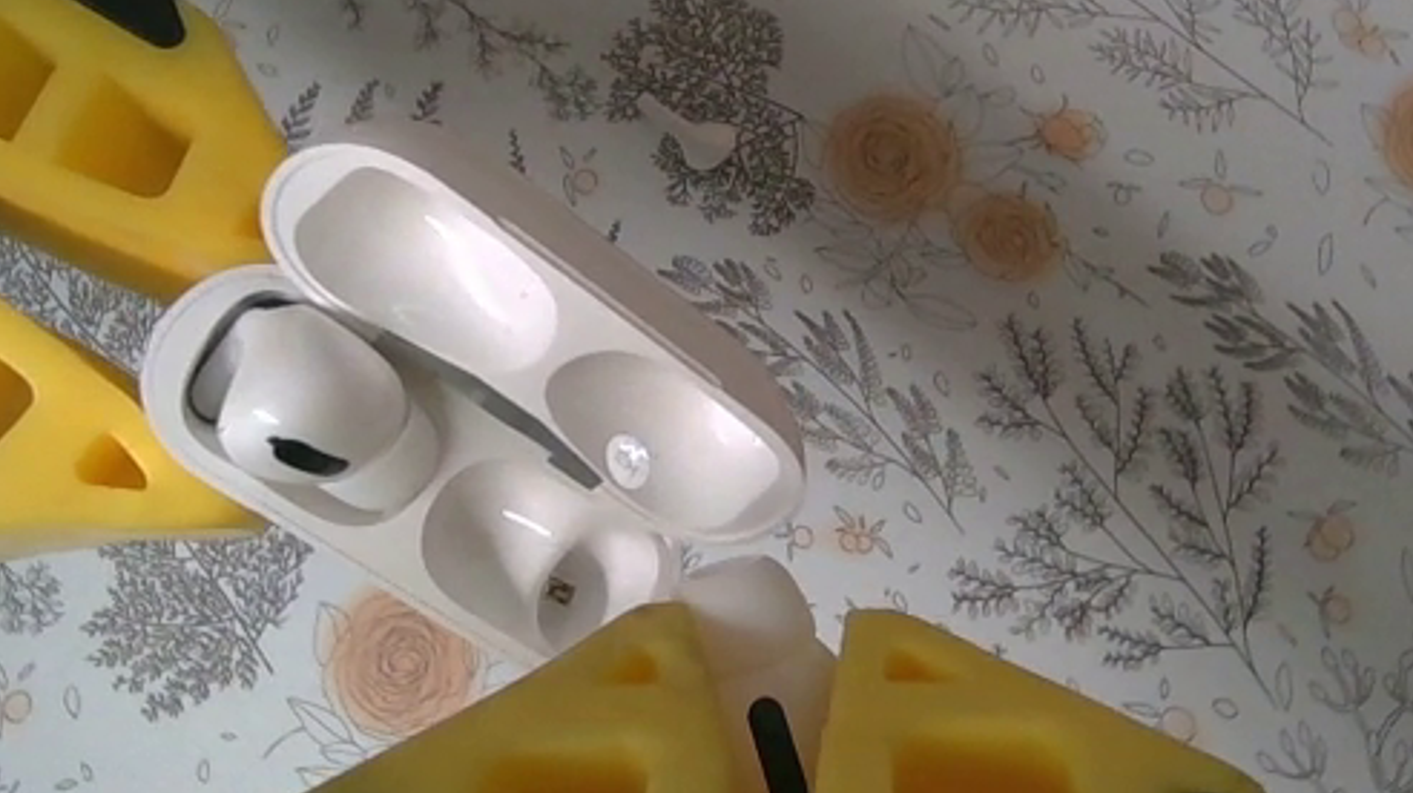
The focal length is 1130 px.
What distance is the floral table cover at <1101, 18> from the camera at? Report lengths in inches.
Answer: ~13.9 inches
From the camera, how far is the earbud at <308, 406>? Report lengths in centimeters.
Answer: ~10.0 centimeters
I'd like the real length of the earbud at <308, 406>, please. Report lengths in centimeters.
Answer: ~2.4 centimeters
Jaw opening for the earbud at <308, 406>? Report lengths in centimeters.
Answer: ~1.5 centimeters
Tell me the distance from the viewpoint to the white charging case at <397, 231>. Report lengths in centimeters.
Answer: ~10.4 centimeters
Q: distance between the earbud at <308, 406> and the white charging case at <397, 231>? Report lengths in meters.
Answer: ~0.018 meters
